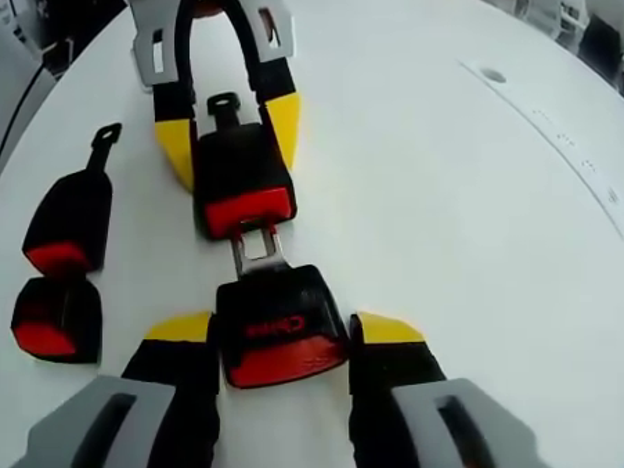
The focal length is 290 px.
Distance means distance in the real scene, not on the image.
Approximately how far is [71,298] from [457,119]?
0.31m

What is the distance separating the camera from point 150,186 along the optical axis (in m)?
0.18

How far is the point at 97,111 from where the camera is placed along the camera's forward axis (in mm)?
236

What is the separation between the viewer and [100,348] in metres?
0.12

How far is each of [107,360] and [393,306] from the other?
14.8 cm

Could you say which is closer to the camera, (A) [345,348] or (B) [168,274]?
(A) [345,348]

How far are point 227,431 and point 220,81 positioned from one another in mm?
294

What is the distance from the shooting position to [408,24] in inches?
15.16

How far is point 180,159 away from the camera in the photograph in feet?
0.51

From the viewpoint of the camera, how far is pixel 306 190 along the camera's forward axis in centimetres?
17.9

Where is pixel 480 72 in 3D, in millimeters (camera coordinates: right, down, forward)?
(234, -198, 297)

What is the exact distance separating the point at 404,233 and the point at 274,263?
76mm

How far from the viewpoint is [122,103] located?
0.24 m

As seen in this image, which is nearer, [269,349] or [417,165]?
[269,349]

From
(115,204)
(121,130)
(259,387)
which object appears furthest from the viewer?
(121,130)

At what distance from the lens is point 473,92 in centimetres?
26.4

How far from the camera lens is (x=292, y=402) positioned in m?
0.11

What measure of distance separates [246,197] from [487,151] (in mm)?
199

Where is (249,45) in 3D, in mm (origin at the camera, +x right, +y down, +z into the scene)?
(-34, -111, 143)

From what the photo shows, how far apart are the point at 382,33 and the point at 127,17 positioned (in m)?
0.70

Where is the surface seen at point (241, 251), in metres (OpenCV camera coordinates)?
(-0.036, 0.009, 0.148)

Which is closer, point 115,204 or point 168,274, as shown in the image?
point 168,274

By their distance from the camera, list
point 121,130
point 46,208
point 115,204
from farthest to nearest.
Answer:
point 121,130 > point 115,204 > point 46,208
